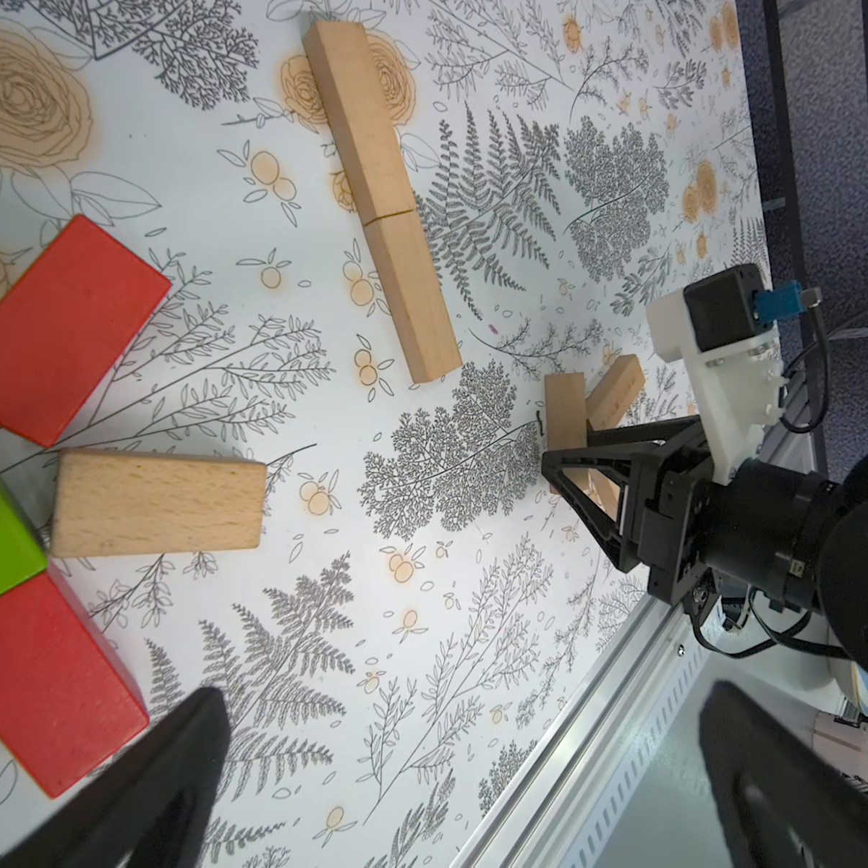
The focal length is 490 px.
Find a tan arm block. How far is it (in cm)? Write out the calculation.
Location: (134, 504)
Opposite edges: (158, 454), (158, 553)
Span in pixels = 553 − 454 = 99 px
True span ≈ 3.0 cm
Depth = focal length × true span / span in pixels = 490 × 3.0 / 99 = 14.8 cm
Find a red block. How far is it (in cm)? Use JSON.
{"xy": [32, 359], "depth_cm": 13.5}
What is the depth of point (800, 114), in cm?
56.3
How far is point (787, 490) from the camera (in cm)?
23.6
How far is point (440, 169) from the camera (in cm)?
26.1
